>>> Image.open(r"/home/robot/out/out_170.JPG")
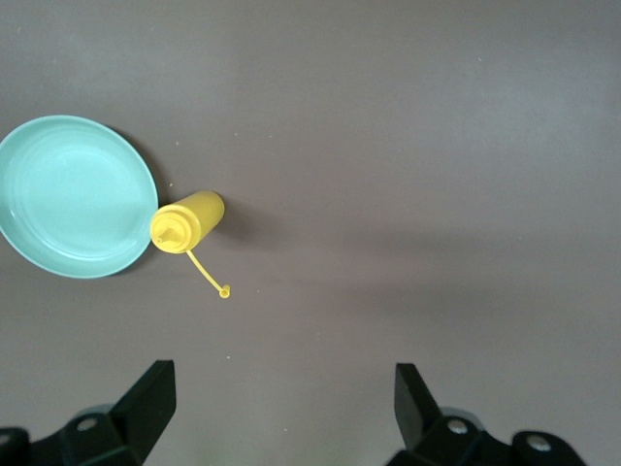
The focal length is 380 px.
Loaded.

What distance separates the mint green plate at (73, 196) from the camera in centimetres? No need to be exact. 47
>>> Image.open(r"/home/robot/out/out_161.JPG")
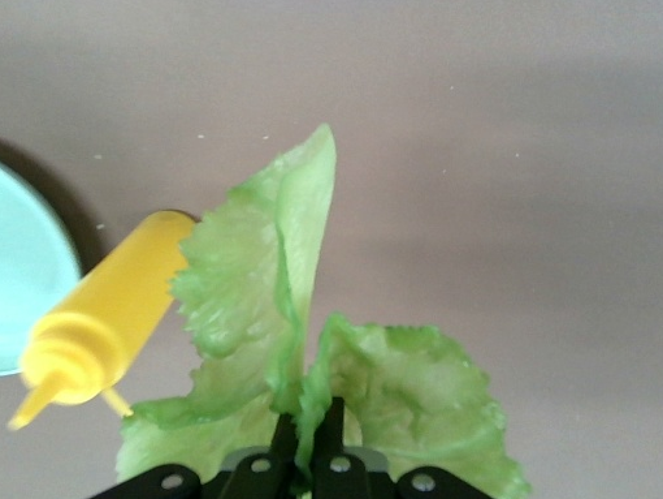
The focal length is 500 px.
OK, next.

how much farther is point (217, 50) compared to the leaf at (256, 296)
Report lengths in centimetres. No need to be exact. 16
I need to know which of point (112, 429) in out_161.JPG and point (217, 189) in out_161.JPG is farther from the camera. point (112, 429) in out_161.JPG
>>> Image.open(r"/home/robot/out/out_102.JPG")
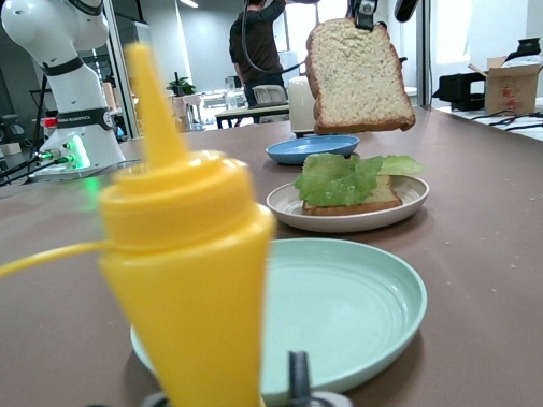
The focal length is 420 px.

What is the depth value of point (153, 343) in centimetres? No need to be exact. 8
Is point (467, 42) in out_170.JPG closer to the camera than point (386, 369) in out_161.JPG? No
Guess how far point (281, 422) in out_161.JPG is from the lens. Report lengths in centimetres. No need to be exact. 14
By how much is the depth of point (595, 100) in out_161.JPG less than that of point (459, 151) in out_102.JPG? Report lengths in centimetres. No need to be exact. 47
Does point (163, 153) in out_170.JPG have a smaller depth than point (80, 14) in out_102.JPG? Yes
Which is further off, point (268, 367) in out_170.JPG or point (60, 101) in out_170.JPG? point (268, 367) in out_170.JPG
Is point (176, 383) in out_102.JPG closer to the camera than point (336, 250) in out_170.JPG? Yes
